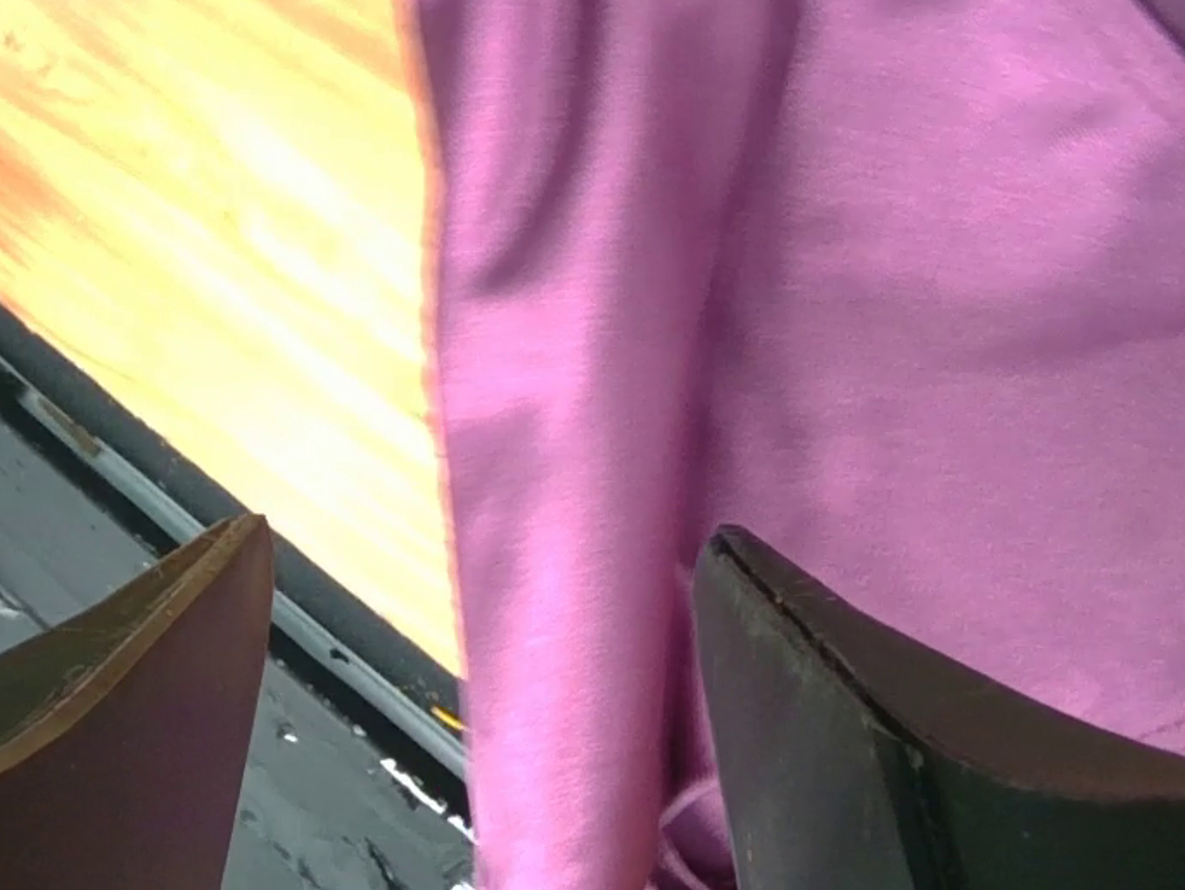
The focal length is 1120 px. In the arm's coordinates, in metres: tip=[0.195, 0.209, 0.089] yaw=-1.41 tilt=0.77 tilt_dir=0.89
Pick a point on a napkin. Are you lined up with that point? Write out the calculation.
Napkin: pixel (610, 443)
Spot straight below the gripper: (677, 405)
Offset right in the picture ≈ -0.009 m
Offset up in the picture ≈ -0.006 m
Picture right, in the arm's axes = (cos(yaw), sin(yaw)) = (cos(-1.41), sin(-1.41)) = (0.160, -0.987)
Picture up, in the arm's axes = (-sin(yaw), cos(yaw)) = (0.987, 0.160)
Move = offset right × picture right + offset up × picture up = -0.009 × (0.160, -0.987) + (-0.006) × (0.987, 0.160) = (-0.007, 0.008) m
New position = tip + move = (0.195, 0.209) + (-0.007, 0.008) = (0.188, 0.217) m
Distance to move = √((-0.007)² + 0.008²) = 0.011 m
Lined up (within 0.02 m)? 0.011 < 0.02, so yes
